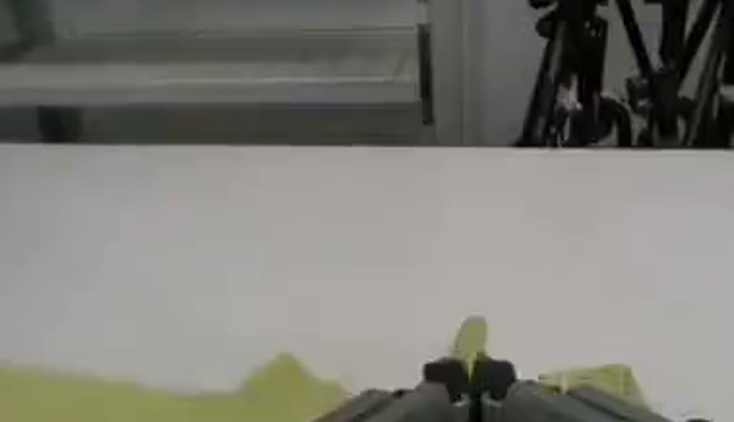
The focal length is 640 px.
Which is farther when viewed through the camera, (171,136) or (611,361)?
(171,136)

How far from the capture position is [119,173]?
58.0 cm

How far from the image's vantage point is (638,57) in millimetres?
1064

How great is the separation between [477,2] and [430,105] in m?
0.580

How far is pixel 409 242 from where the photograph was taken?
1.374 ft

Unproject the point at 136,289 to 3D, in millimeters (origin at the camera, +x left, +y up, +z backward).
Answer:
(134, -47, -398)

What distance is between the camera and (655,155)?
516mm

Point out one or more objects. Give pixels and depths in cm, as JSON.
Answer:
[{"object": "shirt", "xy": [39, 421], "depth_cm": 29.7}]

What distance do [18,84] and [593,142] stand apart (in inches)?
38.90

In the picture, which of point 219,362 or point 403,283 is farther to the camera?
point 403,283

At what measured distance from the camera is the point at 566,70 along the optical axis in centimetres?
103.4

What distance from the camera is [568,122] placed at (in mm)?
1041

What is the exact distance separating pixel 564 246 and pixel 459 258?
0.067m

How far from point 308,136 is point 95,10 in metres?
0.529

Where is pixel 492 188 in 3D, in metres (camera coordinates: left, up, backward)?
(-0.097, 0.017, -0.484)

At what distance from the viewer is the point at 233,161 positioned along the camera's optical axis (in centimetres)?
58.2

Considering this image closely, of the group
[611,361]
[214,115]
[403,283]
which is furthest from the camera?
[214,115]

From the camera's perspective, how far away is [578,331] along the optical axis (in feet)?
1.038
